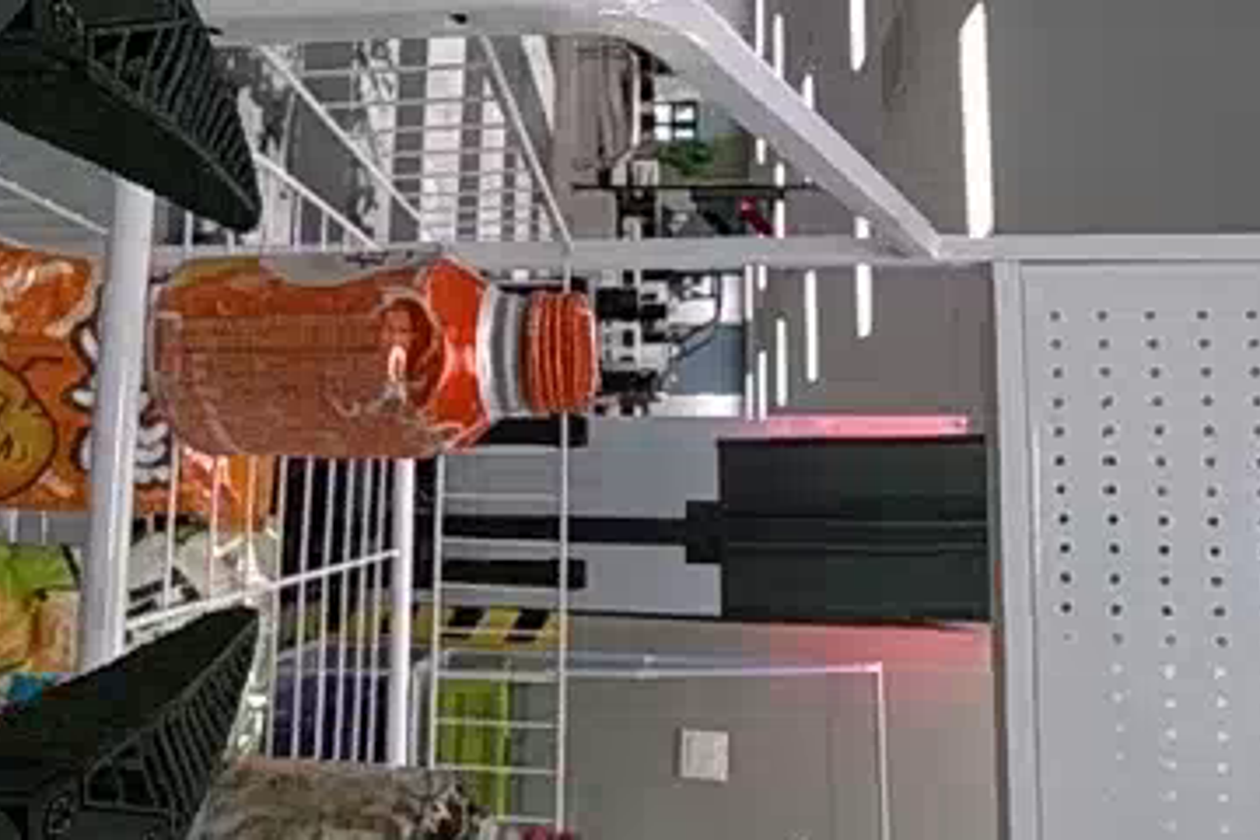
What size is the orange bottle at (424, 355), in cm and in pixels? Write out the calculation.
Physical span ≈ 12.9 cm
Endpoints: (152, 355), (593, 355)
Span in the image = 593 - 152 = 441 px
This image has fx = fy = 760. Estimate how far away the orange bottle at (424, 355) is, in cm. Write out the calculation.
Depth = focal length × physical span / span in the image = 760 × 12.9 / 441 = 22.2 cm
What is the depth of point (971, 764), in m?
1.879
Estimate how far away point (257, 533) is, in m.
0.473
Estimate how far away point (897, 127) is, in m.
5.208
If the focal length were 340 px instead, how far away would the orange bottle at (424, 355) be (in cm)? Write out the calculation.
Depth = focal length × physical span / span in the image = 340 × 12.9 / 441 = 9.9 cm
